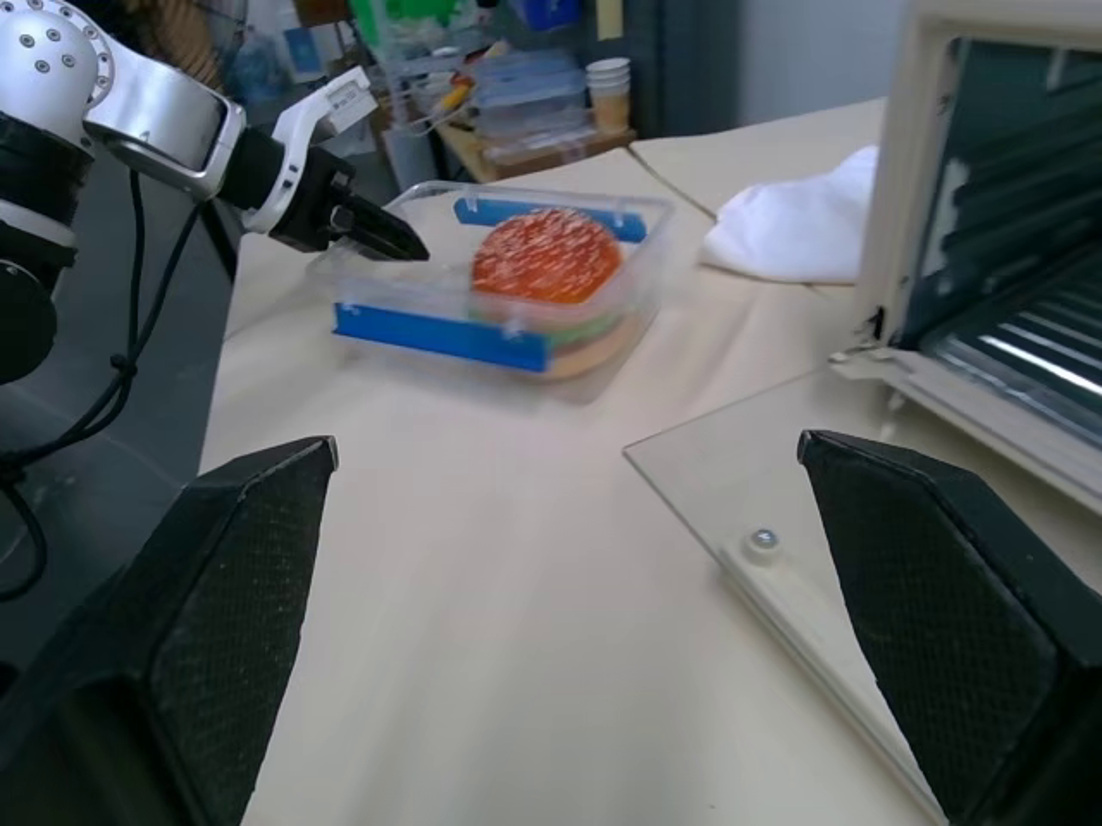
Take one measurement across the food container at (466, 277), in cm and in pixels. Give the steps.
Physical size ~ 21.6 cm
Opposite edges: (312, 266), (661, 293)
Size in the image = sqrt((661 - 312)**2 + (293 - 266)**2) = 350 px
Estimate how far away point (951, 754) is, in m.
0.07
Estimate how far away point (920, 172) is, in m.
0.28
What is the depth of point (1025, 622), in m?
0.06
